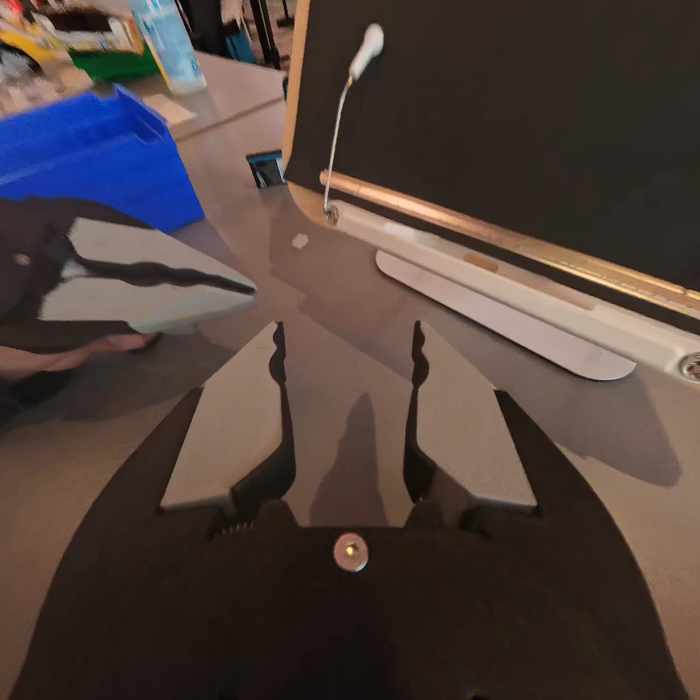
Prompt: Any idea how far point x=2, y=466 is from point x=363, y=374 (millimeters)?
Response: approx. 274 mm

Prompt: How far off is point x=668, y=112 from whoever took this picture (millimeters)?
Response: approx. 109 mm

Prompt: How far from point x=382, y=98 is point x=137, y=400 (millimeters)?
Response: approx. 271 mm

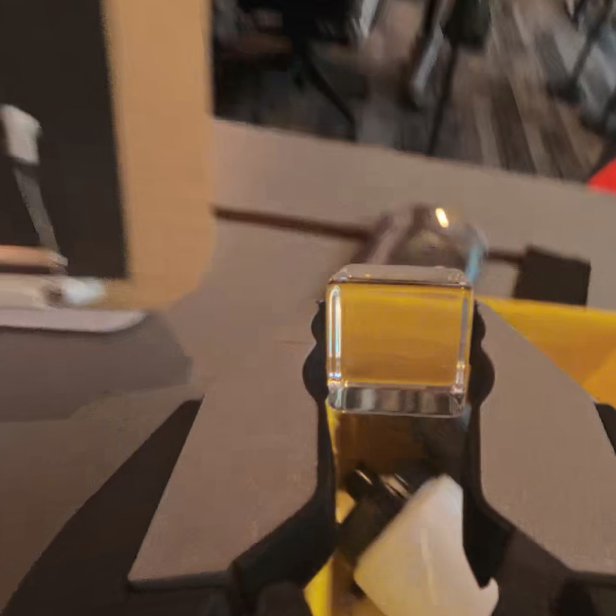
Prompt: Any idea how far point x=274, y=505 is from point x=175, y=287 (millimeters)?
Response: approx. 246 mm

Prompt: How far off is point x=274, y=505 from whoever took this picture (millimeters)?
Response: approx. 71 mm

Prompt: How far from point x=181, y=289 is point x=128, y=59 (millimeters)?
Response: approx. 120 mm

